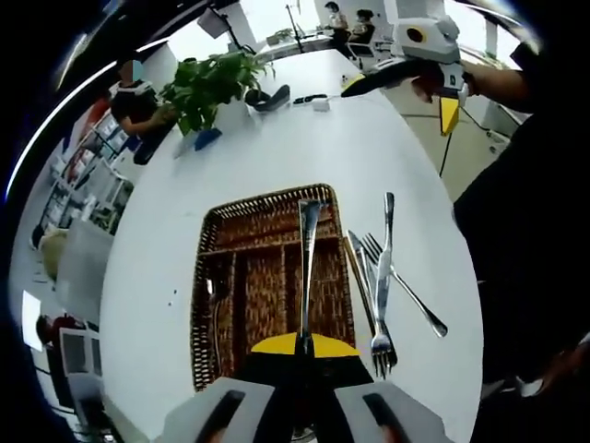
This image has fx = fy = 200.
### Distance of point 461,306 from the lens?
About 22 cm.

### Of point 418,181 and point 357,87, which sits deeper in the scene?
Probably point 418,181.

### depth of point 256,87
47 cm, roughly.

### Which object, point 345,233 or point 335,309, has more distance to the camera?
I think point 345,233.

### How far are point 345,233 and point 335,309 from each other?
That's roughly 13 cm.

